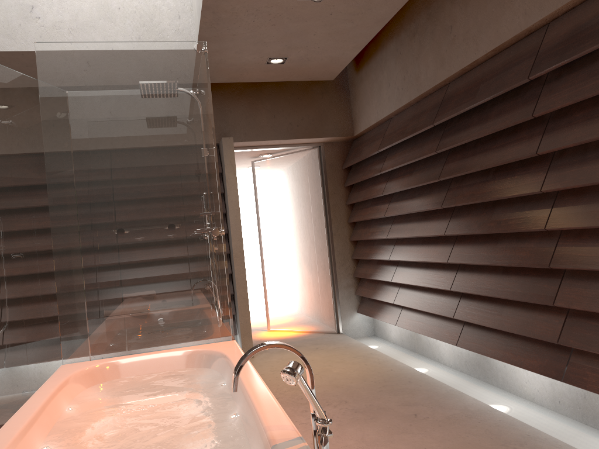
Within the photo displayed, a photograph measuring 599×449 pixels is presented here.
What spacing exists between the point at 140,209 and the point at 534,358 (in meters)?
2.28

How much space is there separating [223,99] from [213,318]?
8.85 ft

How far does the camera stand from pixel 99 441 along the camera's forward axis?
1.75m

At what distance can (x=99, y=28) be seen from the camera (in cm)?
370

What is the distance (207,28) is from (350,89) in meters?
2.07

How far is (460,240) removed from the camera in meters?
3.49

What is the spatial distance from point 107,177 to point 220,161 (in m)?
2.21

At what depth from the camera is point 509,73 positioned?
9.21 ft

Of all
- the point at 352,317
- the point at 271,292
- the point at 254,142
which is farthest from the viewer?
the point at 271,292

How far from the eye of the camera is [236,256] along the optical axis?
183 inches

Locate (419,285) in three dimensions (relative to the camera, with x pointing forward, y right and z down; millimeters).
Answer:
(3958, 917, 466)

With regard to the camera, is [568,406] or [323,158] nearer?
[568,406]

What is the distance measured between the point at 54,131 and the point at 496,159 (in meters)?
2.42

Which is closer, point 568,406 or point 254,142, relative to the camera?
point 568,406

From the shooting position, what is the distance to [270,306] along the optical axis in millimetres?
5921

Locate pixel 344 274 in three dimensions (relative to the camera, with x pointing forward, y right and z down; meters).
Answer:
(5.42, 0.47, 0.52)

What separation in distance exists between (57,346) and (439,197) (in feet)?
8.83

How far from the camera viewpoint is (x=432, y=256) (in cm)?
376

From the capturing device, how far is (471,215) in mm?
3309

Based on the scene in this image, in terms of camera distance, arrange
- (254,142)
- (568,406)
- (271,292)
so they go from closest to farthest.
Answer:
(568,406) < (254,142) < (271,292)

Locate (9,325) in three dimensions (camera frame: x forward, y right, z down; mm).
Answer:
(2864, -1600, 560)

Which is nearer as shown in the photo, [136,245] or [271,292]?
[136,245]

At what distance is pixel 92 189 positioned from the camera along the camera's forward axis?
9.09 feet
